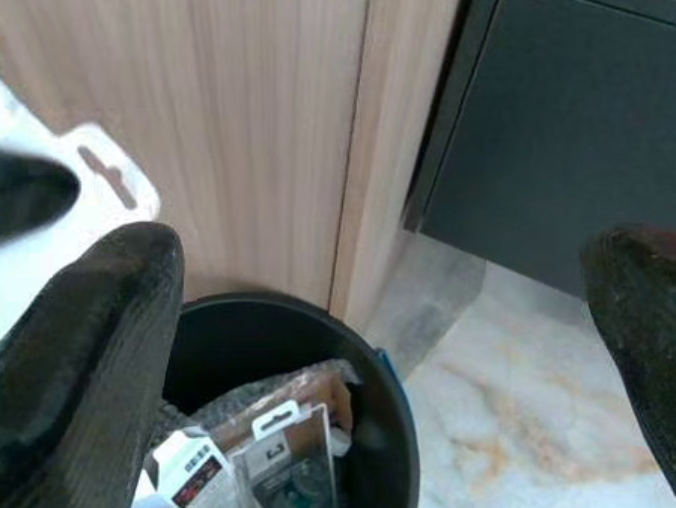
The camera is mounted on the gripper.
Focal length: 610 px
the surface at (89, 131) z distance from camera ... 22.1 cm.
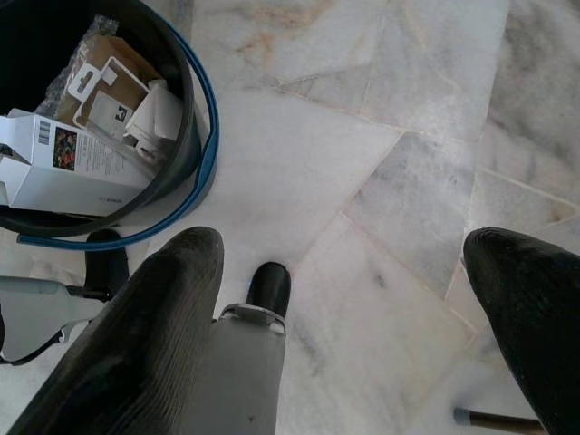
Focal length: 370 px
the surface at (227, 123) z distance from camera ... 63.1 cm.
